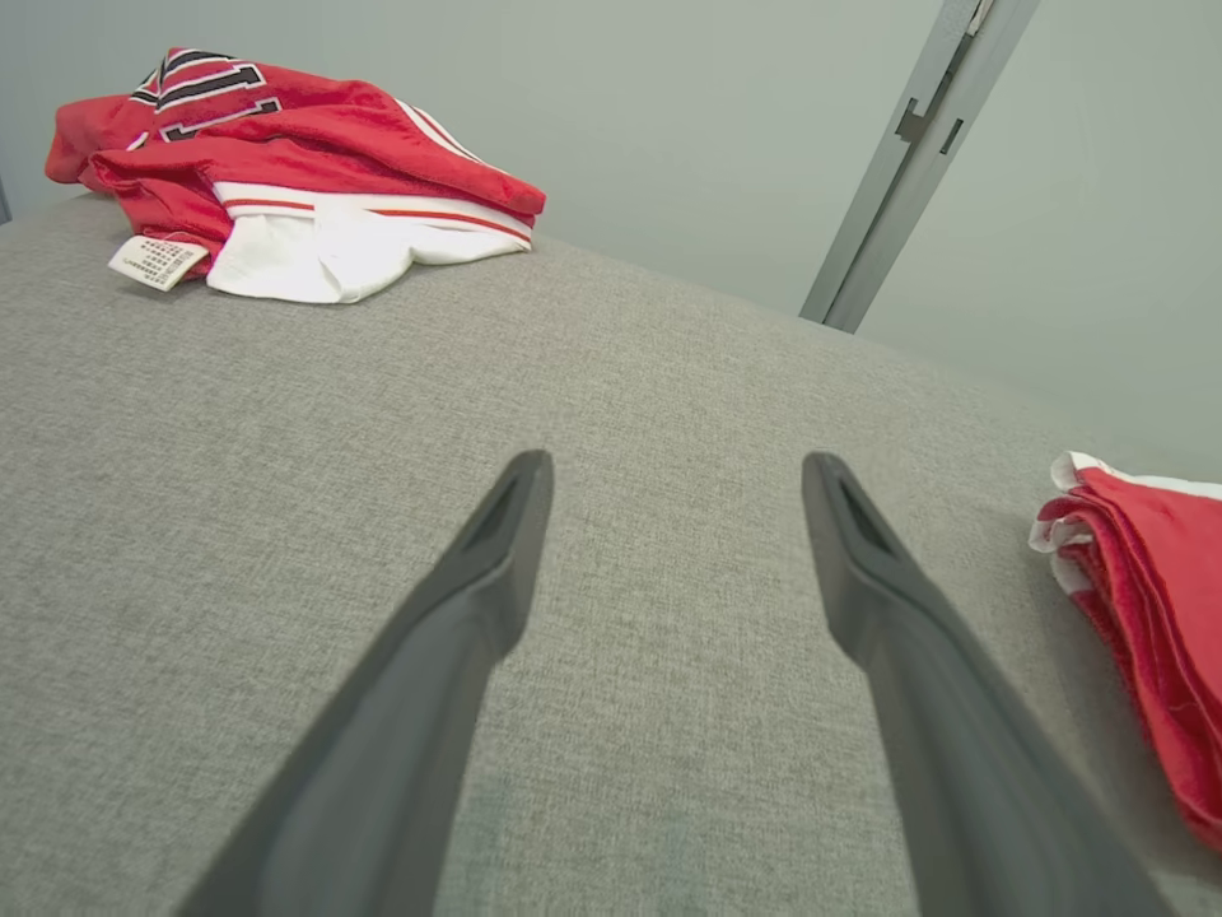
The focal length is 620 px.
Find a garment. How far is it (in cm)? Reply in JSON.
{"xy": [270, 163], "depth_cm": 30.1}
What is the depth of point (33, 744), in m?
0.13
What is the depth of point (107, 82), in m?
0.63
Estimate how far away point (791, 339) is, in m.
0.40
